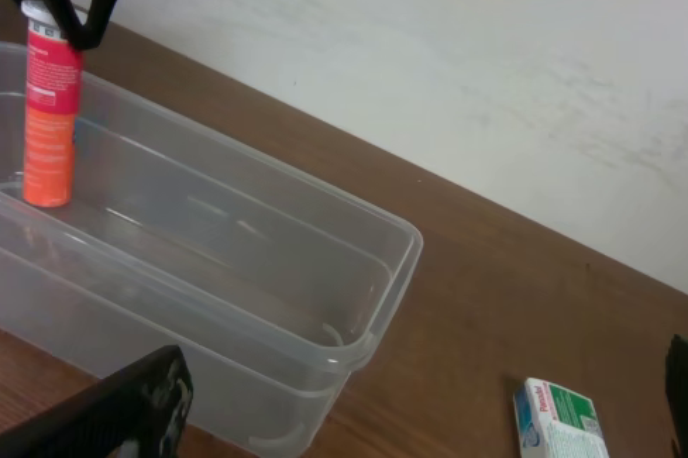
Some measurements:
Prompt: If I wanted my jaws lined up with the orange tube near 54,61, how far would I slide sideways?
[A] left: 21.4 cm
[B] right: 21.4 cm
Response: [A]

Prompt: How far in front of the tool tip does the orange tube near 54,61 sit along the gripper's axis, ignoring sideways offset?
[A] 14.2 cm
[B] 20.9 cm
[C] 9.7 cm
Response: [B]

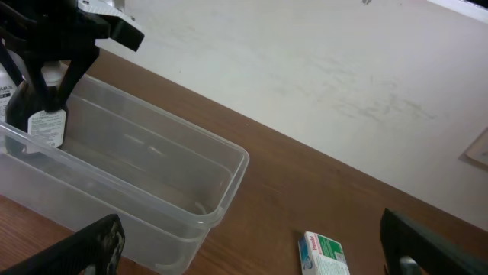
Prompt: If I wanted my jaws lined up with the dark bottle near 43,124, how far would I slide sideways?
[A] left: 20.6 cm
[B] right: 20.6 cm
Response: [A]

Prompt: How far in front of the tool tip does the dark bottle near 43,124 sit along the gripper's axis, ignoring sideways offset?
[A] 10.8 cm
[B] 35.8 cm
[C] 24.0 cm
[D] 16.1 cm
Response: [D]

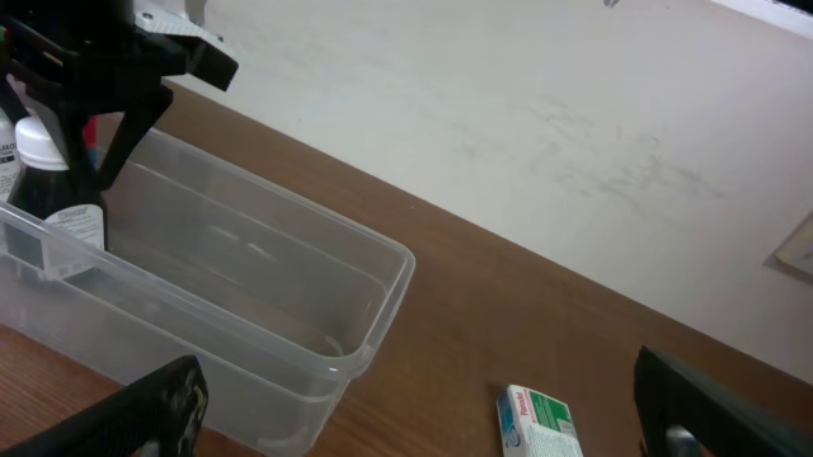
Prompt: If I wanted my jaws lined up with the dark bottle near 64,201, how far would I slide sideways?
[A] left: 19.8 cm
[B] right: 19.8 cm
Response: [A]

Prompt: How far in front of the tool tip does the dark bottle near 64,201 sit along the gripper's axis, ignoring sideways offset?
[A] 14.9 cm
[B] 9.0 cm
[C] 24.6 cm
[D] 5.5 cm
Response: [A]

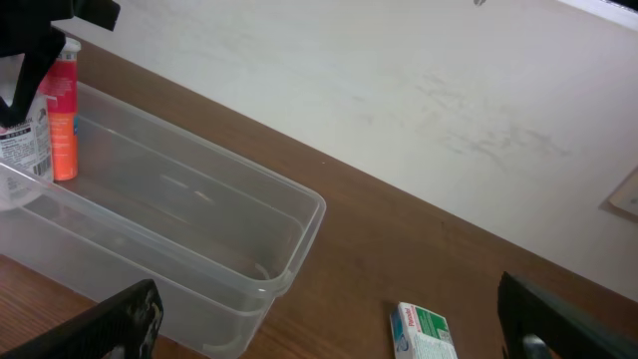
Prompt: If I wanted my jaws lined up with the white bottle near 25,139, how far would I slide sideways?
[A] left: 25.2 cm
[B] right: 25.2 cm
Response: [A]

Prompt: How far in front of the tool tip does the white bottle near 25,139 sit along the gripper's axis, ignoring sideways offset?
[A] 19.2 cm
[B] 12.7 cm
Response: [A]

